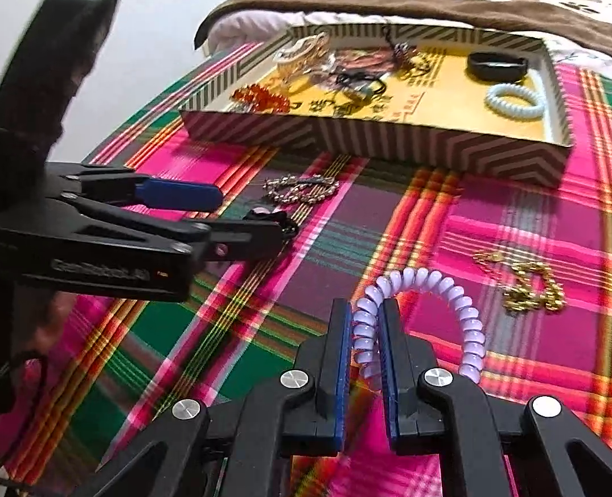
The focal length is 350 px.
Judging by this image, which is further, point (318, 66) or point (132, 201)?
point (318, 66)

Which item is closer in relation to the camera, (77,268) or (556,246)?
(77,268)

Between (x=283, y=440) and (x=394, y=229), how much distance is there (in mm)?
152

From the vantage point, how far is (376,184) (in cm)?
22.4

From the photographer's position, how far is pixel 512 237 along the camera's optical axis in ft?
0.563

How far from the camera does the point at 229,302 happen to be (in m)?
0.191

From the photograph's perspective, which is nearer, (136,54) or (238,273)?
(238,273)

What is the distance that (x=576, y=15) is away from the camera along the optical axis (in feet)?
1.791

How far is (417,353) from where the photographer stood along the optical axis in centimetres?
8.5

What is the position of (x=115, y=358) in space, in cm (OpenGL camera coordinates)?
(-11.7, -6.7, -18.2)

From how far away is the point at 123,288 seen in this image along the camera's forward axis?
0.109m

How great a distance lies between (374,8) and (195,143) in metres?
0.596

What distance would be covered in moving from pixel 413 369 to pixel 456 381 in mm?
12

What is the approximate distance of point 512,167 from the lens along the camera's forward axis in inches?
7.43

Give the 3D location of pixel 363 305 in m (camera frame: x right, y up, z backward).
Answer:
(0.021, -0.021, -0.127)

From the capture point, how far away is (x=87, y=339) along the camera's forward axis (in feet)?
0.642

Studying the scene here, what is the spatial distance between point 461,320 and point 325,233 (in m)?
0.106

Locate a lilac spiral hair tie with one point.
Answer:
(426, 284)
